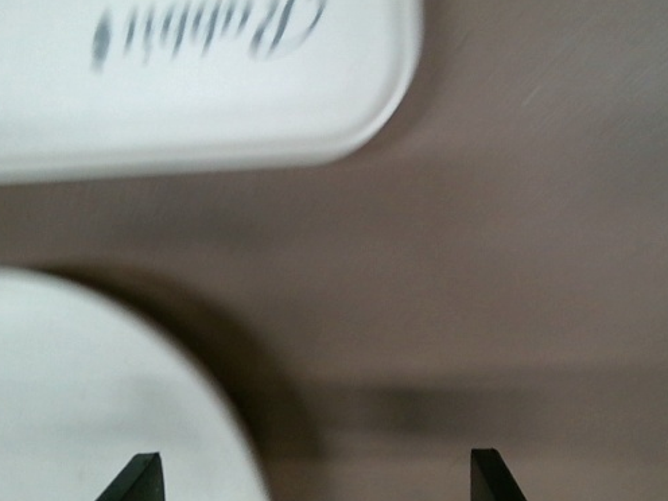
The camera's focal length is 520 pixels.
(1) Is the tray located at column 160, row 68 found on the right side of the jaws from the camera's view?
Solution: No.
(2) What distance lies between the plate located at column 51, row 431 and the tips of the gripper (cm)? Roughly is fine.
Solution: Around 14cm to the plate located at column 51, row 431.
(3) The tray located at column 160, row 68 — how far ahead of the fingertips along the approach axis (cm)? Roughly is fine.
Solution: Around 3cm to go.
(4) Estimate the vertical offset, in the gripper's frame, from the end-effector axis to the tray located at column 160, row 68. I need it in cm. Roughly is fine.
Solution: That's 13cm up, gripper frame.
